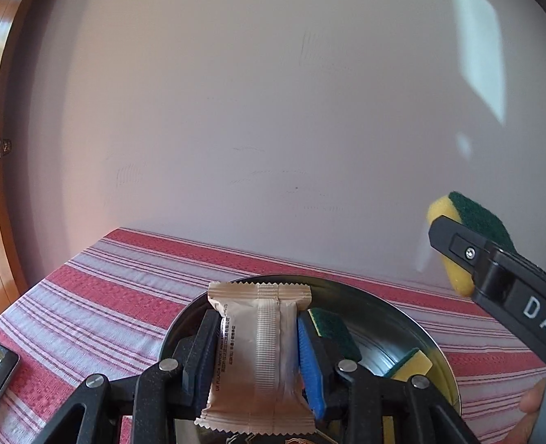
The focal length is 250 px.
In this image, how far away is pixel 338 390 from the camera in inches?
2.56

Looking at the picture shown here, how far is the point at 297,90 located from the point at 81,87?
1.554 ft

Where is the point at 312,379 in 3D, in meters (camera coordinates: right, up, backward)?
(0.014, -0.052, -0.072)

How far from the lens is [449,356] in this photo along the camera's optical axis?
0.261 metres

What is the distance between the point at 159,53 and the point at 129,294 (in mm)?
433

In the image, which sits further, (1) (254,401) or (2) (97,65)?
(2) (97,65)

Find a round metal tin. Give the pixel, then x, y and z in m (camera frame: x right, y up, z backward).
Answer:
(408, 318), at (0.151, -0.101, -0.234)

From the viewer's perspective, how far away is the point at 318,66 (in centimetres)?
36.4

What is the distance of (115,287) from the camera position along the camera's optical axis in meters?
0.298

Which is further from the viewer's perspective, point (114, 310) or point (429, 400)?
point (114, 310)

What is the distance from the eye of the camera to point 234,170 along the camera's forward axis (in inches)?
17.15

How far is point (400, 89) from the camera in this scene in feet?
1.183

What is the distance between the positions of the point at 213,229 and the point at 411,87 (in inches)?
18.24

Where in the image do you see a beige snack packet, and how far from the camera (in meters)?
(257, 359), 0.093 meters

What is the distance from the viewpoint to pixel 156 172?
0.446m

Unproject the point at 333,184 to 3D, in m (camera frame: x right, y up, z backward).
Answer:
(0.105, 0.066, -0.429)

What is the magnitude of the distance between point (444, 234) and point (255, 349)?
0.109 metres

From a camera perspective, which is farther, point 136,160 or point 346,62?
point 136,160

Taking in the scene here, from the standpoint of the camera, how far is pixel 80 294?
262 millimetres
